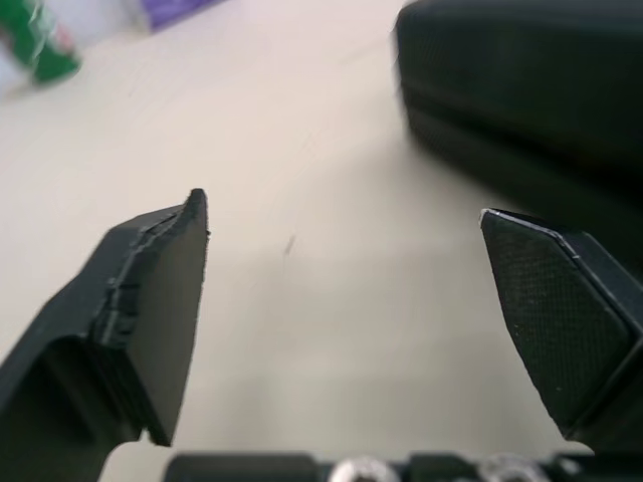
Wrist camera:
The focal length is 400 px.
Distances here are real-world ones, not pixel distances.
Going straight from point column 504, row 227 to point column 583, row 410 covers 38 mm.
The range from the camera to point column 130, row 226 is 70 mm.
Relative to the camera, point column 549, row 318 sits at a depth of 69 mm.
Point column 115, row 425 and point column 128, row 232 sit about 31 mm from each other.
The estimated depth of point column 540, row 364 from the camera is 73 mm.
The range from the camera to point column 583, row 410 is 62 mm.
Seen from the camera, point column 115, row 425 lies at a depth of 61 mm.
